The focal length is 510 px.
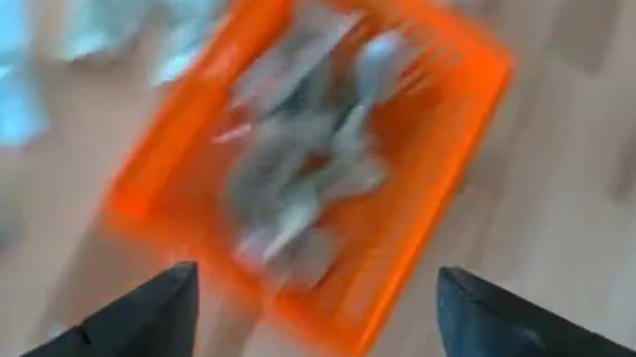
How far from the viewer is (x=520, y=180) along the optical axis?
0.294 meters

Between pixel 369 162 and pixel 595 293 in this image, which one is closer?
pixel 369 162

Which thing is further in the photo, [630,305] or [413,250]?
[630,305]

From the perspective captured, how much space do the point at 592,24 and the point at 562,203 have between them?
0.382ft

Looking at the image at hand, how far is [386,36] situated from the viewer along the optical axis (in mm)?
249

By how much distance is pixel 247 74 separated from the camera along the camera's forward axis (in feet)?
0.824

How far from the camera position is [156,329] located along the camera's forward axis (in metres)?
0.076

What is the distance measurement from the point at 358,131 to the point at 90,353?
0.204 meters

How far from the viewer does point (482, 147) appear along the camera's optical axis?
0.950ft

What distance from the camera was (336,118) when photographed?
25.1 centimetres

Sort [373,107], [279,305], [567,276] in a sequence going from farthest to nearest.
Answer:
[567,276]
[373,107]
[279,305]

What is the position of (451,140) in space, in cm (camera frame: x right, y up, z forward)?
(5.9, 1.7, 23.5)

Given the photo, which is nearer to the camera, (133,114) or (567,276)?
(133,114)

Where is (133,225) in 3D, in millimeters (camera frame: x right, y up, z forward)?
(-65, -17, 175)

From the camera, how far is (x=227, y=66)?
0.742 ft

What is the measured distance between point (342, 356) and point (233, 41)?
13.5 centimetres

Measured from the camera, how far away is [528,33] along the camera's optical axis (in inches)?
12.27

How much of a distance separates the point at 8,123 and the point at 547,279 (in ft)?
0.927

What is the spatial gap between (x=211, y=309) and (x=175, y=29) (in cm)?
13.4

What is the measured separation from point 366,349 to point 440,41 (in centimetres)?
14.1

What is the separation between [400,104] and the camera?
0.274 metres

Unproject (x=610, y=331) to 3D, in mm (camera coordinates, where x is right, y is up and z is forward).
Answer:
(165, -87, 295)

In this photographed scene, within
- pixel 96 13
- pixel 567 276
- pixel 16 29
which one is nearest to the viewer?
pixel 16 29
